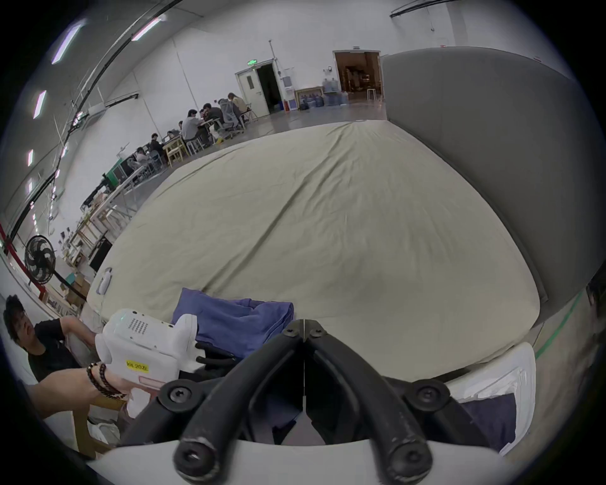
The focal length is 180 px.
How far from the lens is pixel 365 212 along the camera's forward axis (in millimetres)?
447

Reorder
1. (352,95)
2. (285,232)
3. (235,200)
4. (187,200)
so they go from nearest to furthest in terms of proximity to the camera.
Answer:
(285,232)
(235,200)
(187,200)
(352,95)

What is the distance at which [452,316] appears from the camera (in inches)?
9.17

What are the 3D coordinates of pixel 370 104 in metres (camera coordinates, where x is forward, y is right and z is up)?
(4.396, 2.164, 4.446)

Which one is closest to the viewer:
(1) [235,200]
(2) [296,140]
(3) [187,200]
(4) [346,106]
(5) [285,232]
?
(5) [285,232]

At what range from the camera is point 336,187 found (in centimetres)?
54.5

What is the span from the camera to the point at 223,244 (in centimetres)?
48.1

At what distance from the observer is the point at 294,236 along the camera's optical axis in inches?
17.49

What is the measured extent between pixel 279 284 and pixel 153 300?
412 mm

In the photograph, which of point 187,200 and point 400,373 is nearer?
point 400,373

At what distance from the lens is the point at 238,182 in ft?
2.392

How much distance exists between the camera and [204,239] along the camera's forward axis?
1.715 ft

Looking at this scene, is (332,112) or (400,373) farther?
(332,112)

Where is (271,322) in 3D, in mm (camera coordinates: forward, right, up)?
(288, -54, -138)

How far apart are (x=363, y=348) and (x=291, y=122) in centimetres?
489.0

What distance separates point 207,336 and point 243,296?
115 mm

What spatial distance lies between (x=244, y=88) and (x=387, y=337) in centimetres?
769.3

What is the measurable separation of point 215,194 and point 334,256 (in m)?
0.616

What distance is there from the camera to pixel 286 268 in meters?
0.386

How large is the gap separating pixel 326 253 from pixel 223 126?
4.864 m

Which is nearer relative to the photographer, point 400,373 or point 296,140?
point 400,373

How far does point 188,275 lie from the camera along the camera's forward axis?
1.426 ft

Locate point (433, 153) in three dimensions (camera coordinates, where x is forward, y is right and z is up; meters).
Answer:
(0.603, 0.587, 0.401)
